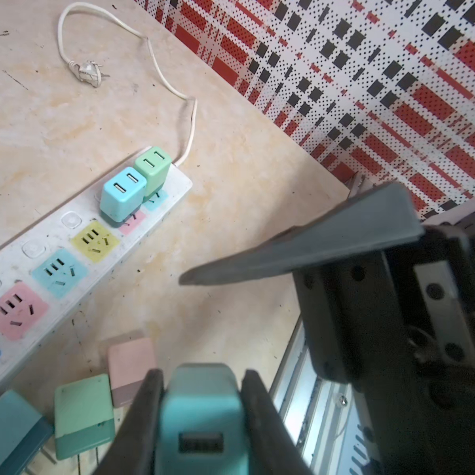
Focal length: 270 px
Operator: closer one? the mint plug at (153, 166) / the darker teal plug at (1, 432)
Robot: The darker teal plug is nearer the lens.
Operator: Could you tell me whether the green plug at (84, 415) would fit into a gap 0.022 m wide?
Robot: no
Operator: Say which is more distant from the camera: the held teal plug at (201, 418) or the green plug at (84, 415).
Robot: The green plug is deeper.
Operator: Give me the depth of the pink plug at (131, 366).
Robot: It's about 0.229 m away.
